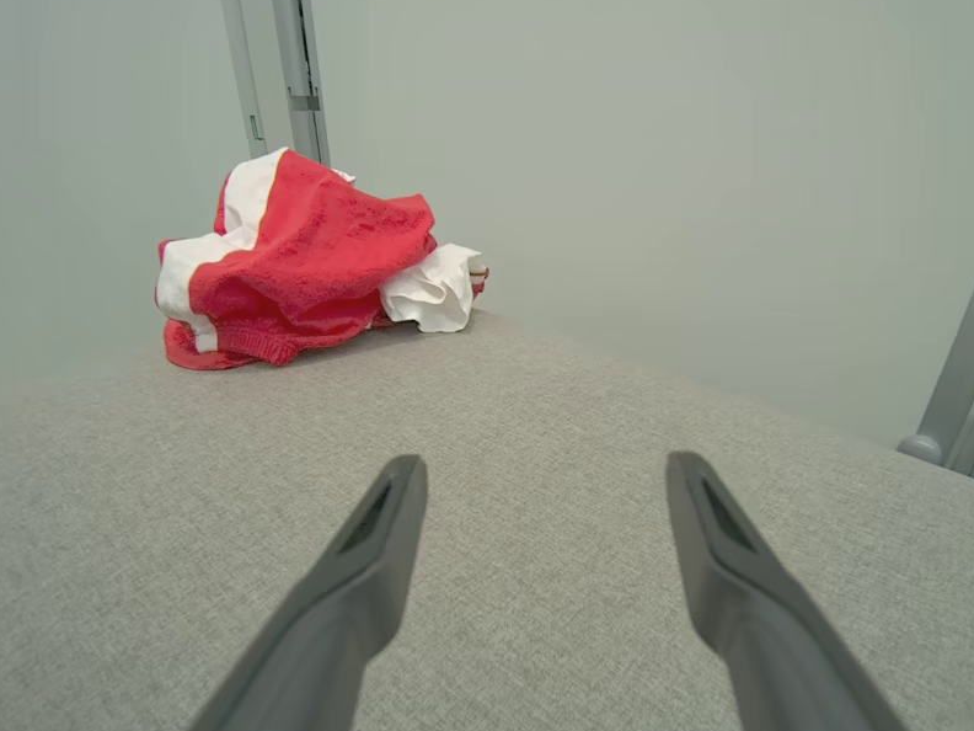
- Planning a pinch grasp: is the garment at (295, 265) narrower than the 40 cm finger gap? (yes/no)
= yes
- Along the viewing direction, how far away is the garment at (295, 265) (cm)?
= 39
